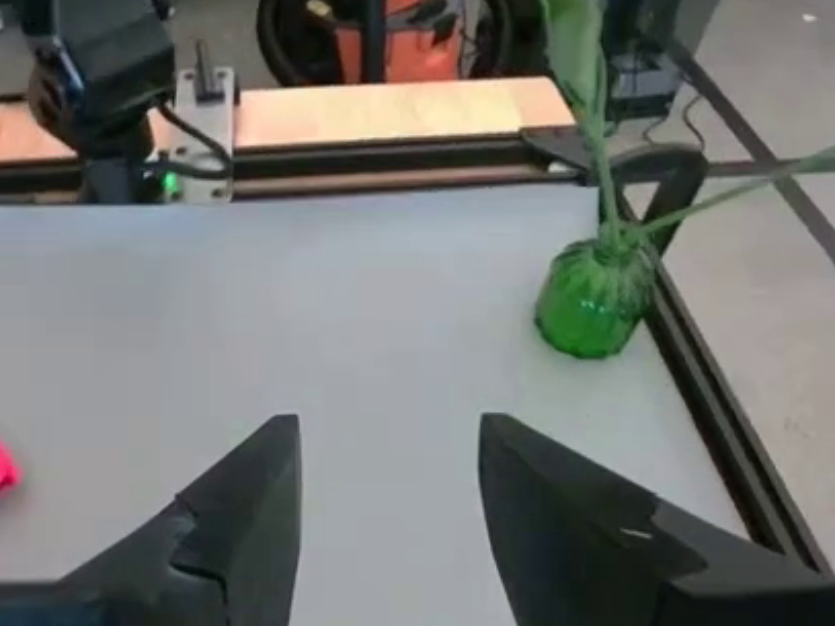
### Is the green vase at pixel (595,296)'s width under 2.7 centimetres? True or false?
false

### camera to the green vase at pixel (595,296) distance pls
approx. 40.3 centimetres

